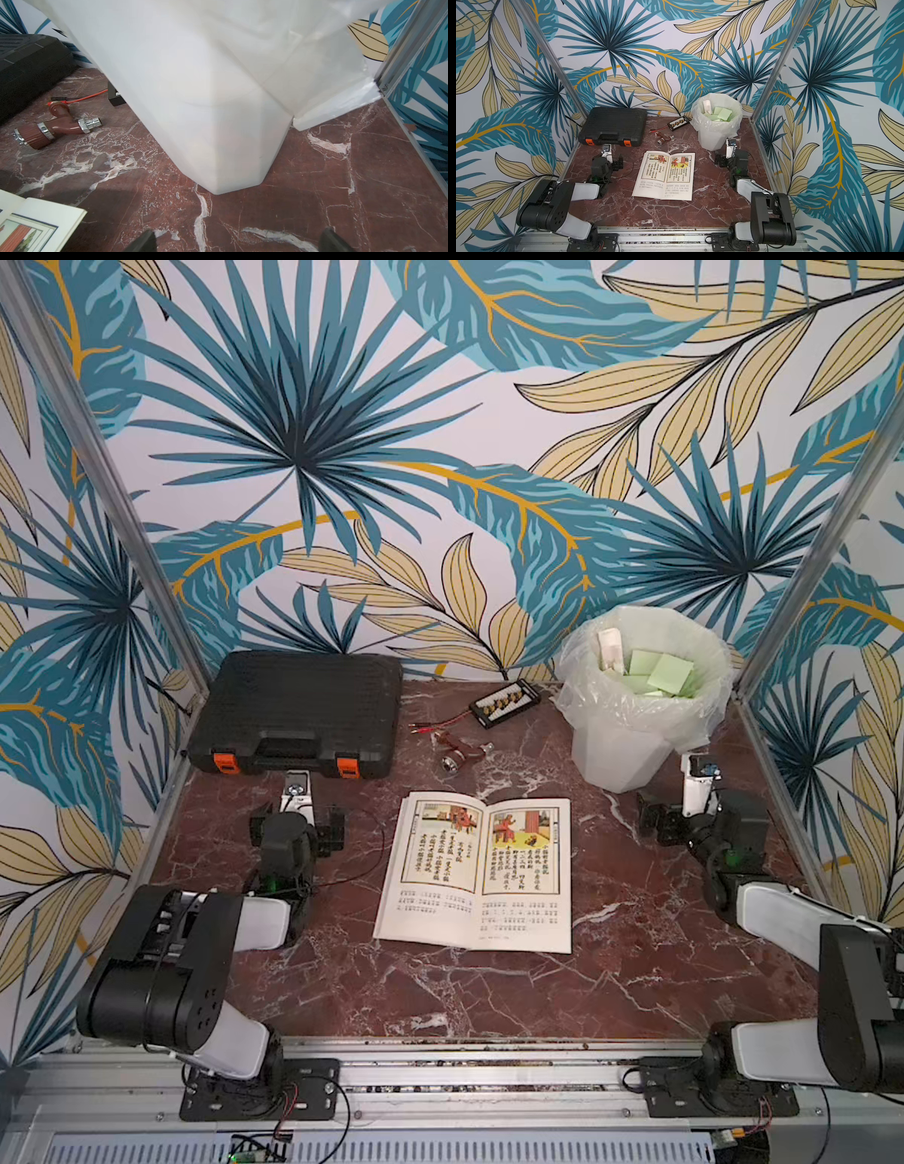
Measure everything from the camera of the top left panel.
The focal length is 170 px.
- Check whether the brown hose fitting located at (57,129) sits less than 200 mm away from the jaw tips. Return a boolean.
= False
